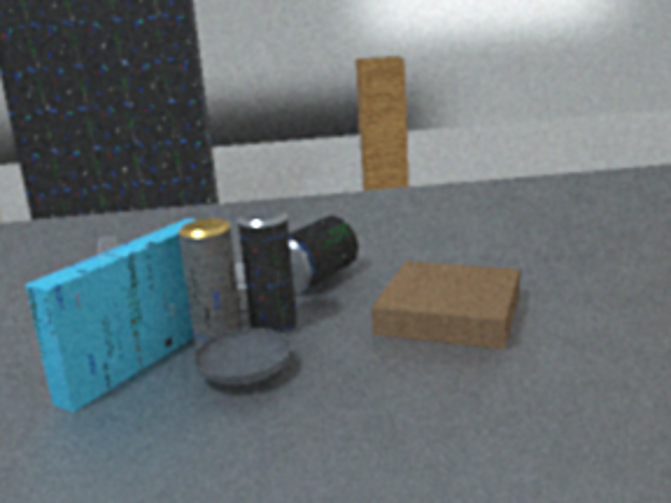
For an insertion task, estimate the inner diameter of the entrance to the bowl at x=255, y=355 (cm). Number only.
9.3
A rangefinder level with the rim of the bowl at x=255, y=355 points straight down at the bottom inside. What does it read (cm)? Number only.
2.1
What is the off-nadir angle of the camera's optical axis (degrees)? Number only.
70
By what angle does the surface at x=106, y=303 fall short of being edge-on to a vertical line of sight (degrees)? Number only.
0
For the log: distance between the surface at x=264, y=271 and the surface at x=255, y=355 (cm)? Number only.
8.7
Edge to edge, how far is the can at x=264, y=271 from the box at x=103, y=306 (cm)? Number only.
4.4
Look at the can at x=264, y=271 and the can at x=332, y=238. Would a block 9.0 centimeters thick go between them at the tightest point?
Nope.
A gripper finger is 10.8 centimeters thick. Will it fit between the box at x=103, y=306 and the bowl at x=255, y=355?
Nope.
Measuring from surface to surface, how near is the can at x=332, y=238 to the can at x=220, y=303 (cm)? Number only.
10.5
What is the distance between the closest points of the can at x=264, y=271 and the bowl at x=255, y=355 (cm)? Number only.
2.1
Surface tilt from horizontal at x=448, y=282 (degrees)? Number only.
0
